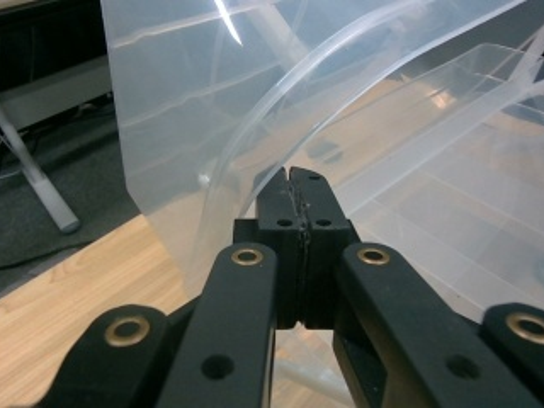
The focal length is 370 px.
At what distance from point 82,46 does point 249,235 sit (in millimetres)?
1990

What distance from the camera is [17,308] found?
1.115 feet

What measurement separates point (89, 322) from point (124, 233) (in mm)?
108

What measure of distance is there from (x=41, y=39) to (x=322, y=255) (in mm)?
1914

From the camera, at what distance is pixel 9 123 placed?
4.308 feet

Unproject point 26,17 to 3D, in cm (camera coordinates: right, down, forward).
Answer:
(-54.9, -41.6, 80.1)

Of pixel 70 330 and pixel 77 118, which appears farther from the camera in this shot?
pixel 77 118

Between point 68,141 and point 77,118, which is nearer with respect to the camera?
point 68,141

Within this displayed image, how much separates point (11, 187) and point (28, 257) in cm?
44.7

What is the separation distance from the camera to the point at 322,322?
0.091m

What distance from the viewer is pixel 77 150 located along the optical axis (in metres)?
1.687

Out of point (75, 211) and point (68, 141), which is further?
point (68, 141)

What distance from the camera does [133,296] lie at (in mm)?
347

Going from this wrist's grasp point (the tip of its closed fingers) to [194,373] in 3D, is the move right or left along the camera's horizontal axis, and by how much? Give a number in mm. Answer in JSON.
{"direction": "left", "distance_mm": 17}

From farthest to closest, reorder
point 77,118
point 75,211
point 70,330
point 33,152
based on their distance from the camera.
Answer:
point 77,118 → point 33,152 → point 75,211 → point 70,330

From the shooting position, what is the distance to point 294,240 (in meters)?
0.086

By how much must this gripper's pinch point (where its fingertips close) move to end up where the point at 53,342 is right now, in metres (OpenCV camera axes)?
(-0.198, 0.119, 0.203)

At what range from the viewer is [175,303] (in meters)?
0.340

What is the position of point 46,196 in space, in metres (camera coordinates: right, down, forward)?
(-0.887, -0.030, 1.416)

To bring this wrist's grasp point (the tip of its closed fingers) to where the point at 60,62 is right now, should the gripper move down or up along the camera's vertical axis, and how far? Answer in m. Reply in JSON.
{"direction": "up", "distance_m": 0.652}

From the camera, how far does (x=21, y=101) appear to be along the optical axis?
1.336m

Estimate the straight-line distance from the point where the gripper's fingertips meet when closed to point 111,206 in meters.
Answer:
1.444

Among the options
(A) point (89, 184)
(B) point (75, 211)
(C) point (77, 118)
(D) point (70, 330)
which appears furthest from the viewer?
(C) point (77, 118)

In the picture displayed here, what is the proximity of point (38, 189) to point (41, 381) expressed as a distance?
4.571 feet

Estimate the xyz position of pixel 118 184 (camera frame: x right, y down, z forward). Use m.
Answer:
(-0.637, -0.081, 1.505)

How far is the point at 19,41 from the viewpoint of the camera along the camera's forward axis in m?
1.479

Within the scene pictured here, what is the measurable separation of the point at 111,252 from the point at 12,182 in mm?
1478
